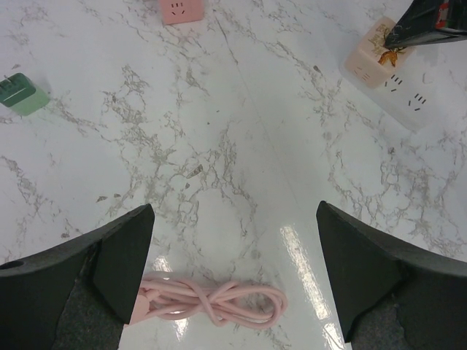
the small pink plug at pixel (177, 11) forward distance from tips along the approach axis - 0.356 metres
the small pink plug at pixel (177, 11) offset from gripper (L/R) - 0.083 metres to the left
